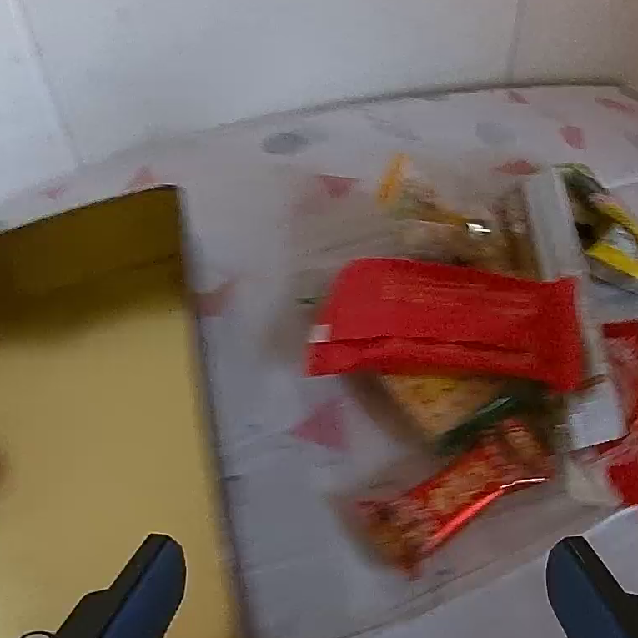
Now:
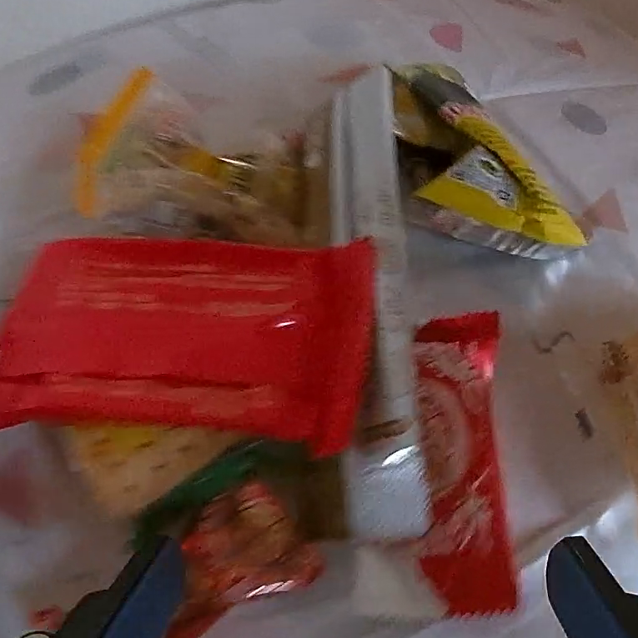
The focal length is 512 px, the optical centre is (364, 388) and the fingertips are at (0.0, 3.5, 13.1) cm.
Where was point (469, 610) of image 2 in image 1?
[637, 503]
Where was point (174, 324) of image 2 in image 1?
[470, 314]
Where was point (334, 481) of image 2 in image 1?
[562, 415]
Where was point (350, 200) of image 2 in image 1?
[551, 254]
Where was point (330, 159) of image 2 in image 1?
[531, 228]
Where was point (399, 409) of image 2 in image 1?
[600, 372]
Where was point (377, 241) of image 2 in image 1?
[576, 278]
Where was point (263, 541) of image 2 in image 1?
[521, 452]
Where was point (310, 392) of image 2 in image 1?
[555, 358]
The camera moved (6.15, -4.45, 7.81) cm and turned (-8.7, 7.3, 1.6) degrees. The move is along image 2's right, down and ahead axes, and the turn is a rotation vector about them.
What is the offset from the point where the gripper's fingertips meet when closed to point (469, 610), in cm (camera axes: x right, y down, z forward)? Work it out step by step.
Match in image 1: (637, 503)
Lens distortion: large, but it has little effect on this depth
Without the rotation = (637, 503) rotated by (8.7, -7.3, -1.6) degrees = (555, 413)
Shift in y = 413 − 610 = -197 px
Pixels from centre = 413 − 388 = 25 px
Depth = (focal length × move down − pixels from centre × move ahead) / shift = (512 × (-4.45) − 25 × 7.81) / (-197) = (-2278.4 − 195.25) / (-197) = -2473.65 / (-197) = 12.6 cm
Right of the camera ≈ 2.8 cm
Down from the camera ≈ 6.0 cm
From the fingertips = (right, down, depth) − fingertips = (2.8, 6.0, 12.6) − (0.0, 3.5, 13.1) = (2.8, 2.5, -0.5) cm
Would closing now pinch that exact spot? no
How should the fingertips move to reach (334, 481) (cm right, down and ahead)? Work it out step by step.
Match in image 1: (562, 415)
Lens distortion: too large to triangulate
Depth ≈ 12.4 cm
Right of the camera = (x − centre x) × depth / focal length = (334 − 364) × 12.4 / 512 = -0.7 cm
Down from the camera = (y − centre y) × depth / focal length = (481 − 388) × 12.4 / 512 = 2.3 cm
From the fingertips = (right, down, depth) − fingertips = (-0.7, 2.3, 12.4) − (0.0, 3.5, 13.1) = (-0.7, -1.2, -0.7) cm
Would closing now pinch that exact spot? maybe
